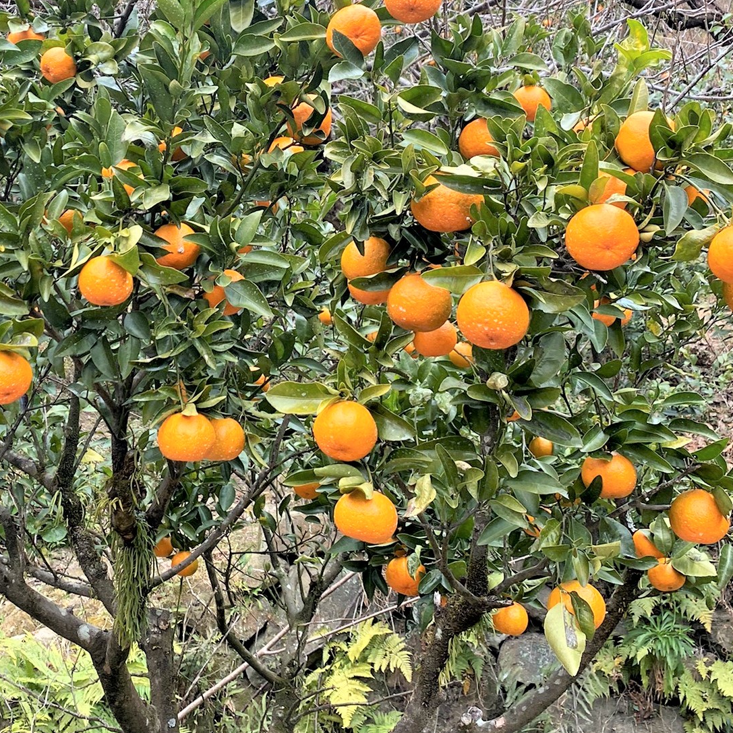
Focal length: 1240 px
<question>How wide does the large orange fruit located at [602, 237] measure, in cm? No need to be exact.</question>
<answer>7</answer>
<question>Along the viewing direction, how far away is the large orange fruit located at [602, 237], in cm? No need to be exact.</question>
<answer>111</answer>
